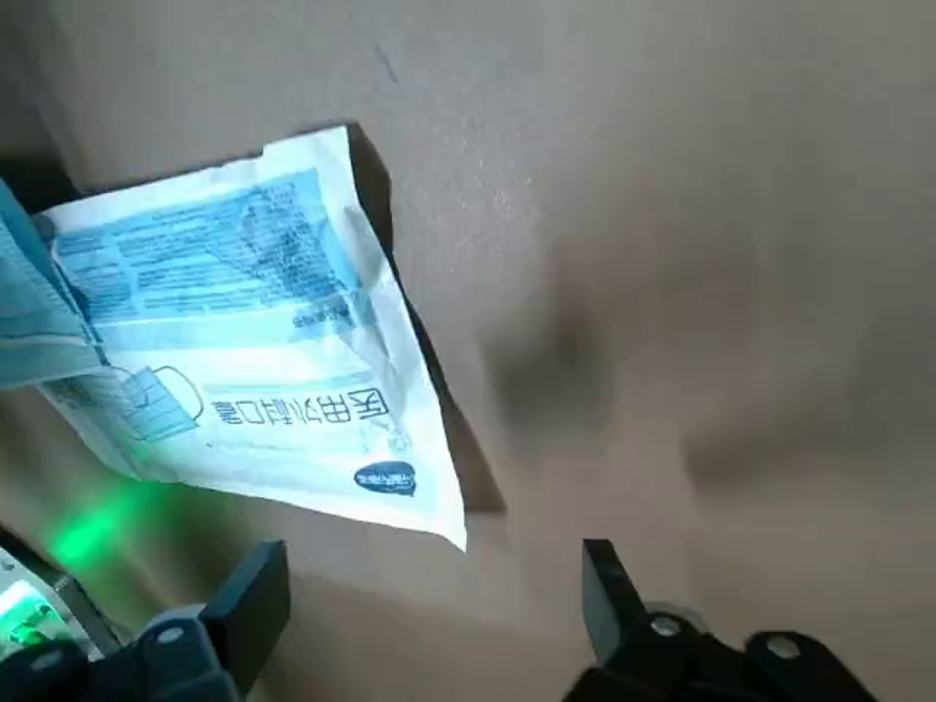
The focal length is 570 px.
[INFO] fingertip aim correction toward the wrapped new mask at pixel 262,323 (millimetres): 60 to the left and 60 up
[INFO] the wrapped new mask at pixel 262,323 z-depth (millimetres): 187
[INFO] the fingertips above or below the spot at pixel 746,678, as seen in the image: above
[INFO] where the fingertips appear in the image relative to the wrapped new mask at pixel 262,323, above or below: below
